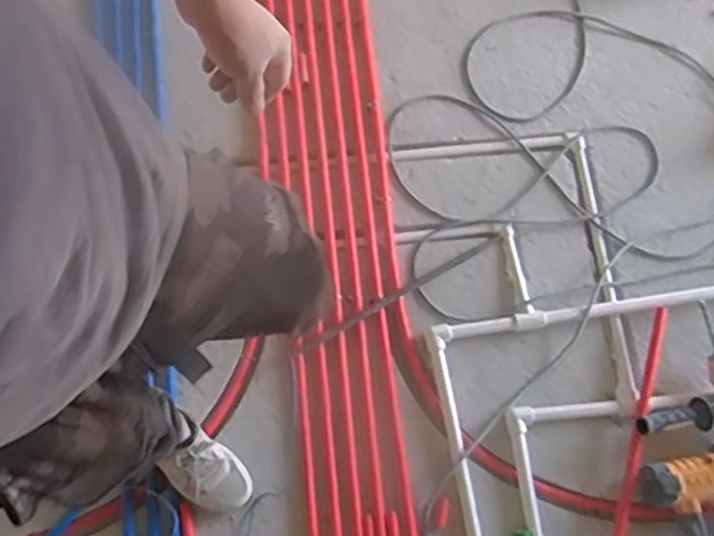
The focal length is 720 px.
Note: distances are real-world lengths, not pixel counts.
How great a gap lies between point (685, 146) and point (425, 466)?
0.900 m

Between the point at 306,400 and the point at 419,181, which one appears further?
the point at 419,181

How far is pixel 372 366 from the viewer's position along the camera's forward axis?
1.448 m

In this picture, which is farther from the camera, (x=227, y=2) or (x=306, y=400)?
(x=306, y=400)

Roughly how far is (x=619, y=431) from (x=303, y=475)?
24.58 inches

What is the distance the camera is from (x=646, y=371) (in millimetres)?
1473

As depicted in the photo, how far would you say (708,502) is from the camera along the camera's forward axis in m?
1.418

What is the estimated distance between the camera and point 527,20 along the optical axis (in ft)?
5.549

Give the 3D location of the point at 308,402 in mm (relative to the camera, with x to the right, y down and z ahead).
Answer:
(-97, 266, 1422)

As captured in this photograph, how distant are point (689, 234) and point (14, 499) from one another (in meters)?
1.428

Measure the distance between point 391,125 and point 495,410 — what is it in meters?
0.644

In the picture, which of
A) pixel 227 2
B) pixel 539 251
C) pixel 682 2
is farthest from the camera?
pixel 682 2

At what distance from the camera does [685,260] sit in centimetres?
155.2

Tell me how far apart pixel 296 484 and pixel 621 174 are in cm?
95.4

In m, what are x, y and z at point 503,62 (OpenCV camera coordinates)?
(0.324, -0.458, 1.659)

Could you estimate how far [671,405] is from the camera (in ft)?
4.749

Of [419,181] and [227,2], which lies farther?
[419,181]

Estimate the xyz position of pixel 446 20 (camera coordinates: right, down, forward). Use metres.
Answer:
(0.204, -0.569, 1.707)

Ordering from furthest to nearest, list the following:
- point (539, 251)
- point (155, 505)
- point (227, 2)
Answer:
point (539, 251)
point (155, 505)
point (227, 2)

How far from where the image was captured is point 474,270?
152.4 centimetres

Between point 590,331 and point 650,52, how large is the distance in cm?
65.8

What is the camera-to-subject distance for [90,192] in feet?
1.442

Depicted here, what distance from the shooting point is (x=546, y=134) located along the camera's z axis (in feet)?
5.341
